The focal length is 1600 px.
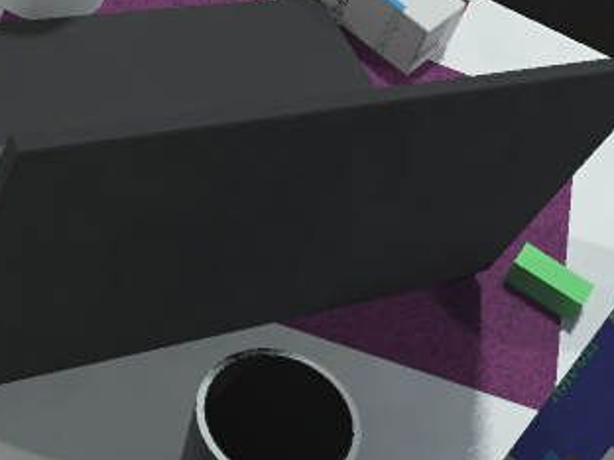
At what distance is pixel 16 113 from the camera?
822 mm

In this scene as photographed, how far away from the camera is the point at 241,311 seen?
0.767 m

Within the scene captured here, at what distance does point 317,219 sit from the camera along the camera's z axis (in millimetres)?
706

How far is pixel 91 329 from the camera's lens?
0.715m

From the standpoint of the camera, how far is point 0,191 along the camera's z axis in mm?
575

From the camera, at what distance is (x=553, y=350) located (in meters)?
0.847
